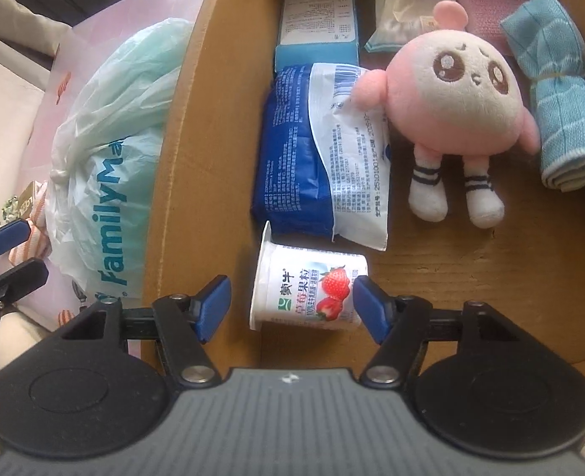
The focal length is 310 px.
pixel column 121, row 271 depth (mm): 203
pixel column 548, row 318 depth (mm): 172
range to the blue-white packet located at column 318, row 149 (mm): 186
measured depth of the strawberry yogurt cup (mm): 138
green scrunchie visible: 0.
pale pouch visible: 1.
